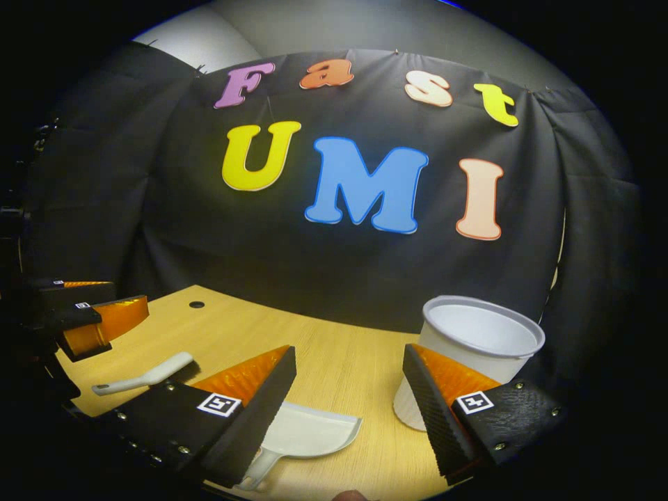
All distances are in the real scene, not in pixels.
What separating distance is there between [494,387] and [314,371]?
368 mm

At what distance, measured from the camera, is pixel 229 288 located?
657 mm

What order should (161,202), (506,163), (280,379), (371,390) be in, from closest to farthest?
1. (280,379)
2. (371,390)
3. (506,163)
4. (161,202)

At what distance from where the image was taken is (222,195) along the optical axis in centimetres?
62.6

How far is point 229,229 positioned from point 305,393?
1.764 feet

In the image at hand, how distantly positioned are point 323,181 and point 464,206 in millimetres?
365

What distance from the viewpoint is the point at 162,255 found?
2.245 ft

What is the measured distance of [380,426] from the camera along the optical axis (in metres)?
0.234

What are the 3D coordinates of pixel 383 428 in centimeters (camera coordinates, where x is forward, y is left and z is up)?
(22.9, -6.6, -28.9)

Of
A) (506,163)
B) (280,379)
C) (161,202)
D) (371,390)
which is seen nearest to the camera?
(280,379)

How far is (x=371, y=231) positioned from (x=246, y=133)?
0.514m

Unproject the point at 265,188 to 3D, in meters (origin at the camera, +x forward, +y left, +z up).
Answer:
(0.595, 0.189, 0.195)

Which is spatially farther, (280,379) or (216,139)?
(216,139)

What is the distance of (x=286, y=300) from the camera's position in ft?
2.041

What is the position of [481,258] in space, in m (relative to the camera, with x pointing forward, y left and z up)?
(0.505, -0.380, -0.014)

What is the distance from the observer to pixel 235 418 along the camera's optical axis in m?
0.055

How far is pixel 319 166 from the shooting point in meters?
0.560

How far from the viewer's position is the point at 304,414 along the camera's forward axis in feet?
0.815

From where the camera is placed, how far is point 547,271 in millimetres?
461

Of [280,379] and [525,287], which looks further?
[525,287]

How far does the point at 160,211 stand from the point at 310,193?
62.5 centimetres

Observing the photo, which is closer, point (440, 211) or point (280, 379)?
point (280, 379)

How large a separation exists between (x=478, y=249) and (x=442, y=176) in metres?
0.230
